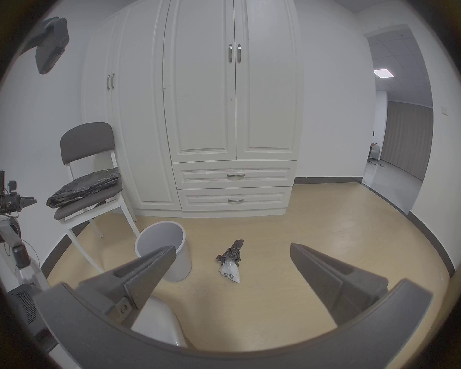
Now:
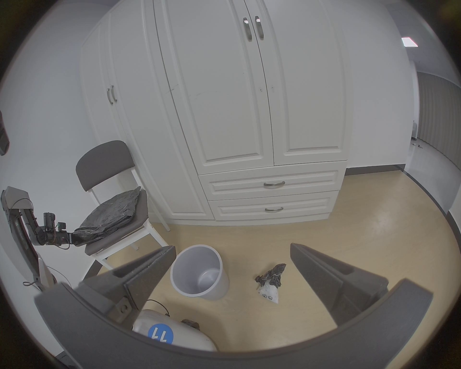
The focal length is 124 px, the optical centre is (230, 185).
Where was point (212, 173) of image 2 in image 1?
[184, 162]
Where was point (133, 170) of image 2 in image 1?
[112, 153]
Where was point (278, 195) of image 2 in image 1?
[239, 187]
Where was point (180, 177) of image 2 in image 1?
[155, 164]
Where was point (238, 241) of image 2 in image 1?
[202, 230]
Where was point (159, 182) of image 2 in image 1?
[134, 168]
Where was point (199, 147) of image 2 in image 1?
[177, 138]
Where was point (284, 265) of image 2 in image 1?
[242, 240]
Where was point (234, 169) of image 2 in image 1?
[203, 160]
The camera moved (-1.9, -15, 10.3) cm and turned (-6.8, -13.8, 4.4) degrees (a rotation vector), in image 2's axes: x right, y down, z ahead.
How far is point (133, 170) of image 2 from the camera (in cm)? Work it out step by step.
Same point in image 1: (112, 153)
Lens distortion: too large to triangulate
Depth by eye: about 66.8 cm
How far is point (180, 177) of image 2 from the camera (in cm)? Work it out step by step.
Same point in image 1: (155, 164)
Lens distortion: too large to triangulate
Depth by eye: about 70.0 cm
